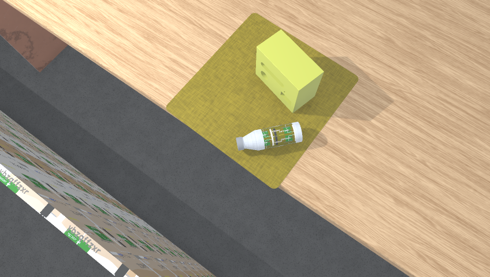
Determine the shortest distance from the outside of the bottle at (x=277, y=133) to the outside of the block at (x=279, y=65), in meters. 0.035
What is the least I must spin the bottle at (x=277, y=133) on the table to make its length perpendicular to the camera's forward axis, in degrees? 12
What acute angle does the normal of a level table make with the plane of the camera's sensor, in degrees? 70
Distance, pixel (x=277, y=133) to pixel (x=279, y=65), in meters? 0.148
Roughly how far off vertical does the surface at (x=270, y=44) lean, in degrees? 90
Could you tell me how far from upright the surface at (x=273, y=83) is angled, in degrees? 0
